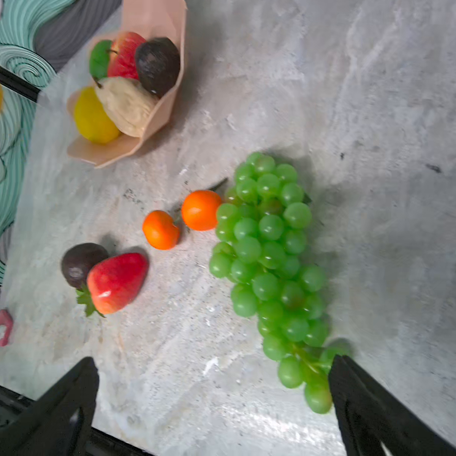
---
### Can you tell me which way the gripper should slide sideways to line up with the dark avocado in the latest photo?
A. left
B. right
A

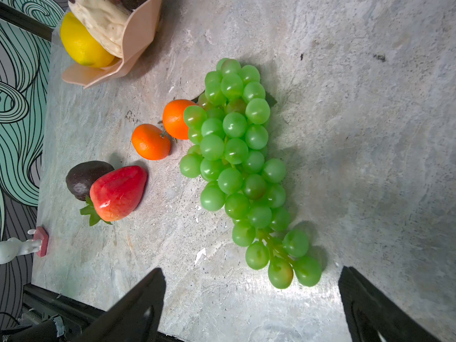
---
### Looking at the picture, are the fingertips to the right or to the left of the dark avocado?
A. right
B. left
A

